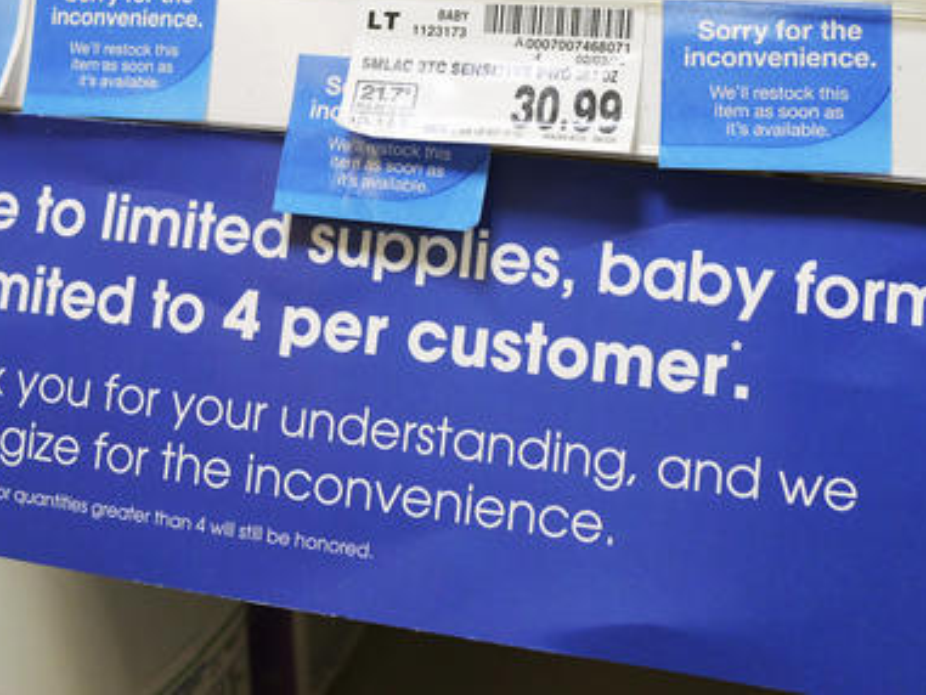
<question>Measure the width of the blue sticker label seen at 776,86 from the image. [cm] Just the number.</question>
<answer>5</answer>
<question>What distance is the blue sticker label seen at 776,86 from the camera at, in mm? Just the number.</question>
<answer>419</answer>
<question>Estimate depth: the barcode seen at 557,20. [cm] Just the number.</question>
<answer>43</answer>
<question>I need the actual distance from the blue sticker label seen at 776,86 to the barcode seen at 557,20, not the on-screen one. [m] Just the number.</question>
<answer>0.05</answer>
